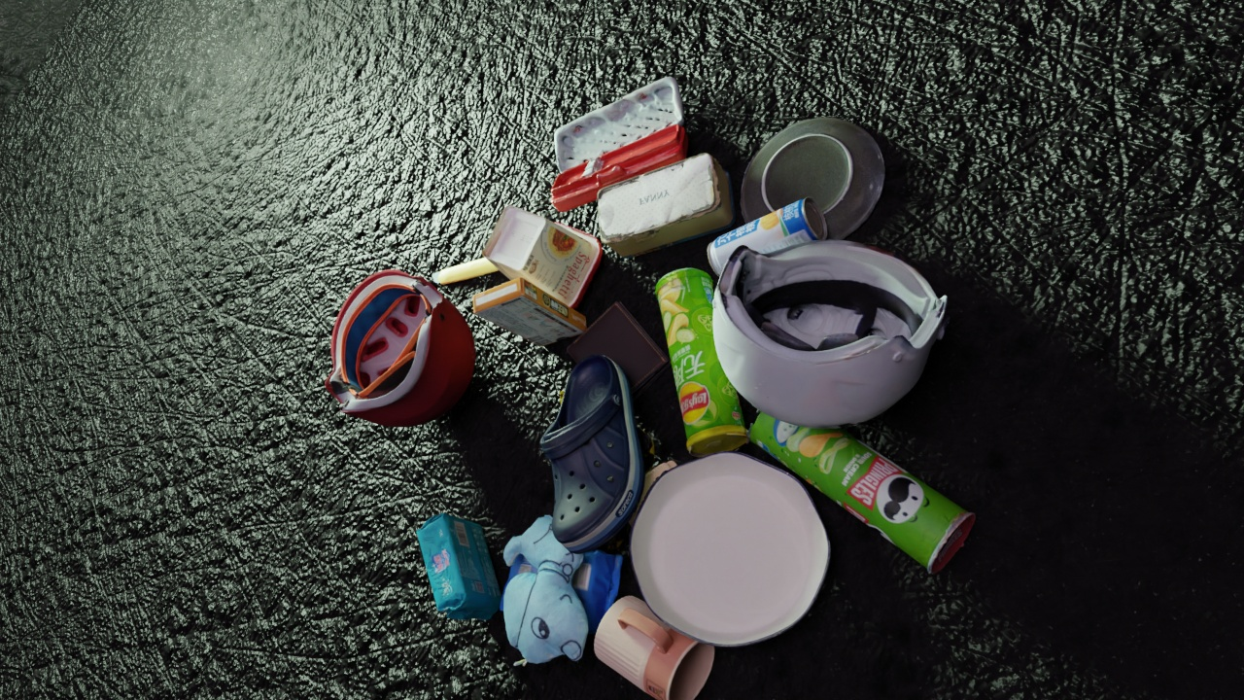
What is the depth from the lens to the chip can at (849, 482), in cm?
91.8
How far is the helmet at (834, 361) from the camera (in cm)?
91.6
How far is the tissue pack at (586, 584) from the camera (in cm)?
105.9
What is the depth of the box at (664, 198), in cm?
113.7
